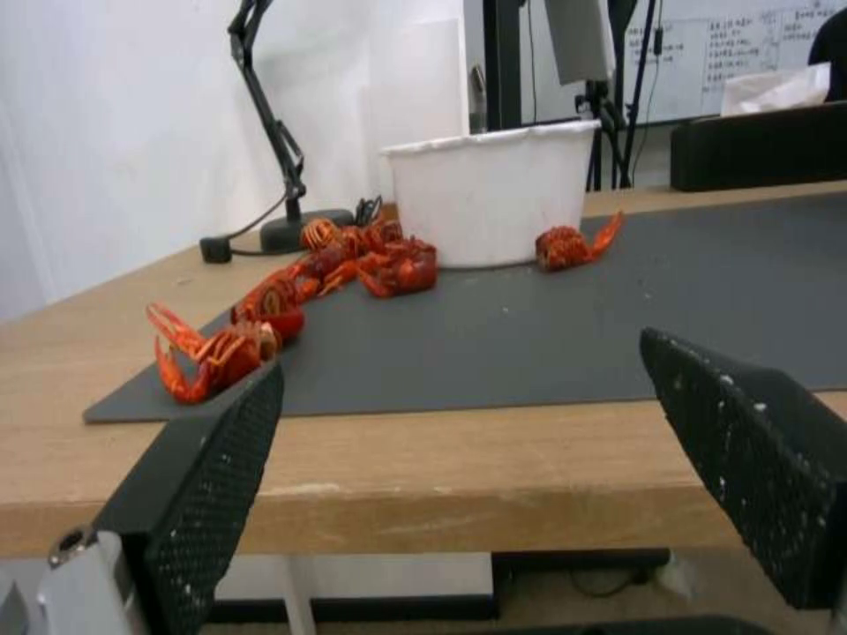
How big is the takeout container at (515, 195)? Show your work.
Physical size ≈ 17.7 cm
Edges: (399, 211), (584, 187)
Size in pixels = √((584 - 399)² + (211 - 187)²) = 187 px
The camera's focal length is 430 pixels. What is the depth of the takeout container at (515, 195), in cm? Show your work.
Depth = focal length · physical size / size in pixels = 430 · 17.7 / 187 = 40.7 cm
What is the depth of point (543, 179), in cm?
37.4
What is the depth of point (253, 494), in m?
0.10
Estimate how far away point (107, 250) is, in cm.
87.9
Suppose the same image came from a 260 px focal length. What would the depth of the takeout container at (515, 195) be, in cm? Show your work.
Depth = focal length · physical size / size in pixels = 260 · 17.7 / 187 = 24.6 cm
